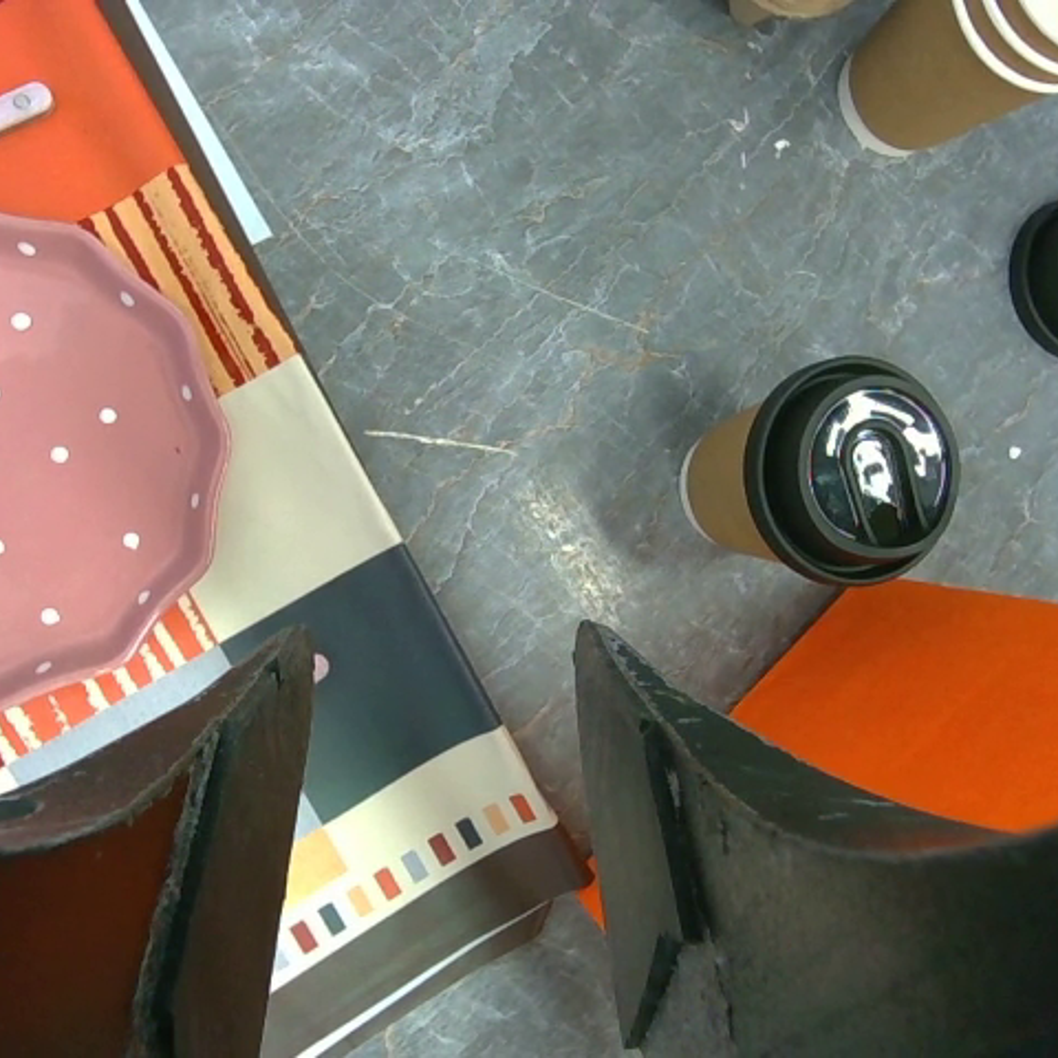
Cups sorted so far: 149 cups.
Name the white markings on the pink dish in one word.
Dots
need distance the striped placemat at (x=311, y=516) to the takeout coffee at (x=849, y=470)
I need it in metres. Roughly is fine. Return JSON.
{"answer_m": 0.22}
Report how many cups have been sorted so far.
So far, 149 cups have been sorted.
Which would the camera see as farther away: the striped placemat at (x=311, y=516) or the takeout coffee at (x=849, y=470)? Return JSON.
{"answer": "striped placemat"}
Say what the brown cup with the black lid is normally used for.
Carrying hot drinks
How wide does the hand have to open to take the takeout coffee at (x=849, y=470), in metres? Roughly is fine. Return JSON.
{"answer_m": 0.09}
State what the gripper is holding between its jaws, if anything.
The gripper is holding nothing between its open jaws.
